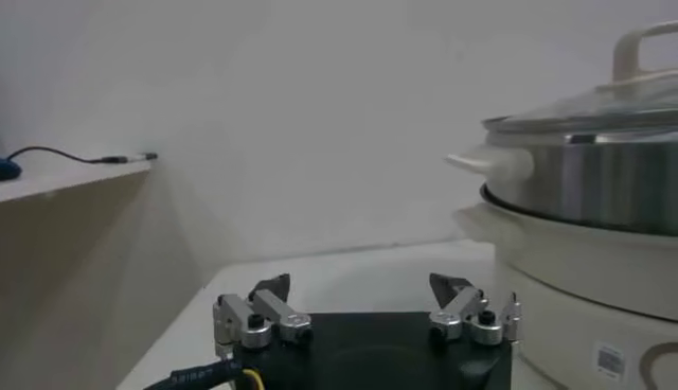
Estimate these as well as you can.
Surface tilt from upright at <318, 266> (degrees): 90
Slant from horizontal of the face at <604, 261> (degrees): 87
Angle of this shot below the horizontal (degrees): 12
